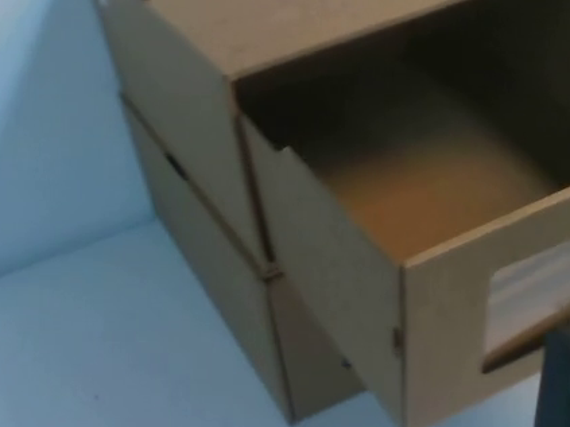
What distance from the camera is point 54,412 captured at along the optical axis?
51.2 centimetres

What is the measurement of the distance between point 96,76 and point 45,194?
9.9 cm

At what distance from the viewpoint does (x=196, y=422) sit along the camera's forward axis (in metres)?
0.486

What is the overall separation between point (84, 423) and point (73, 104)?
220 mm

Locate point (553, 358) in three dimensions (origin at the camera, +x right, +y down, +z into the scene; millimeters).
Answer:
(36, 20, 111)

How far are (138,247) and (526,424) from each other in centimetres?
31.7

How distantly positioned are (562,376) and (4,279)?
22.96 inches

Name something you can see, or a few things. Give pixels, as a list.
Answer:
- brown cardboard shoe box [271,0]

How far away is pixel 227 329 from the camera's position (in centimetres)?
54.4

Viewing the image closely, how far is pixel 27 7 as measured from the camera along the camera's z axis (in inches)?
20.94

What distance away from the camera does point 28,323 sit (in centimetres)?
58.6

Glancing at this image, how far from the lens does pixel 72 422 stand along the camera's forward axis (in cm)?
50.2

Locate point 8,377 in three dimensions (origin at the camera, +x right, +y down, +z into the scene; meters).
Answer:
(-0.181, 0.108, 0.545)

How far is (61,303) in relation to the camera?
598 millimetres

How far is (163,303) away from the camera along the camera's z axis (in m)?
0.578
